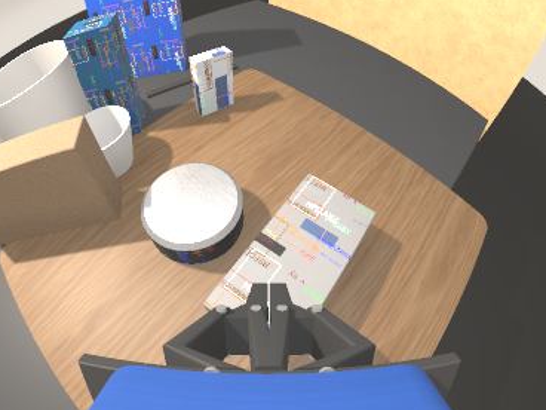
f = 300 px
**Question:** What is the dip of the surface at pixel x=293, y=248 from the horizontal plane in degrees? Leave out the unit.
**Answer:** 0

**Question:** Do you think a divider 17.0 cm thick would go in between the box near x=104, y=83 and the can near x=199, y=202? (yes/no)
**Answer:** No.

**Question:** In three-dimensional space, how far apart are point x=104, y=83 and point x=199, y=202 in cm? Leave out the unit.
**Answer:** 16.8

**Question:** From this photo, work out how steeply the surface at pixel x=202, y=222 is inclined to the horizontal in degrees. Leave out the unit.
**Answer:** 0

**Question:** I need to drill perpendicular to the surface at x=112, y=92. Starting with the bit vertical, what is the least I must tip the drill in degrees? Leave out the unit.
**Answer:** 90

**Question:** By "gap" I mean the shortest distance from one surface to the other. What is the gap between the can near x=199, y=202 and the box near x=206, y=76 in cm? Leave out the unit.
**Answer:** 10.1

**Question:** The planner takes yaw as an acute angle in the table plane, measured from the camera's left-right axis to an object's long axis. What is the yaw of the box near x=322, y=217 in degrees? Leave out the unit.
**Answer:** 56

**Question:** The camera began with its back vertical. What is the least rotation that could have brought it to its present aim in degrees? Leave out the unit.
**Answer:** 56

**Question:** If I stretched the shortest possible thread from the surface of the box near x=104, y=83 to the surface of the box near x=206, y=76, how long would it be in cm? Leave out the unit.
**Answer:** 6.6

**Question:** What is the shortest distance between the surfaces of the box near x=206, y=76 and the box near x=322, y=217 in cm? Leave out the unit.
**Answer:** 16.0

